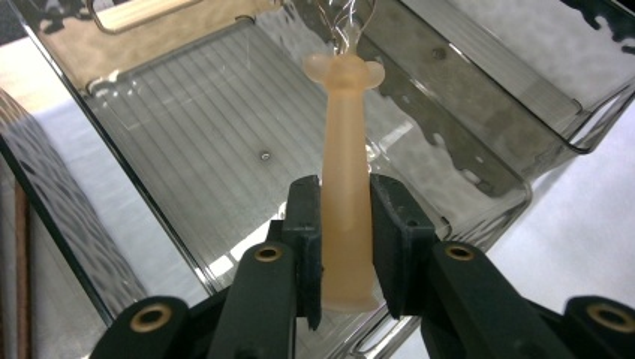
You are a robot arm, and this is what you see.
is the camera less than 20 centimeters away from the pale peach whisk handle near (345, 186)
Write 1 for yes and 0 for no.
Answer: 1
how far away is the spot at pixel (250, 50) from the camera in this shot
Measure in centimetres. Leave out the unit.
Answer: 27.6
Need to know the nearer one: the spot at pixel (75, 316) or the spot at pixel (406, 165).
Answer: spot at pixel (75, 316)
